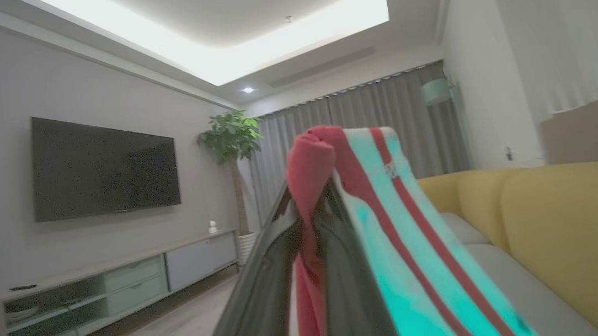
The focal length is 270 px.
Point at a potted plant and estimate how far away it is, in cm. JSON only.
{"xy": [231, 140], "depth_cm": 342.9}
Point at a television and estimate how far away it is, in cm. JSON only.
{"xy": [104, 170], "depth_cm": 216.4}
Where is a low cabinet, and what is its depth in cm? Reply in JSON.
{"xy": [117, 281], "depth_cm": 181.4}
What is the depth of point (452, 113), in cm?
330.7
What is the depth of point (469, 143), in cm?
304.8
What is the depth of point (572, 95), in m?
1.329
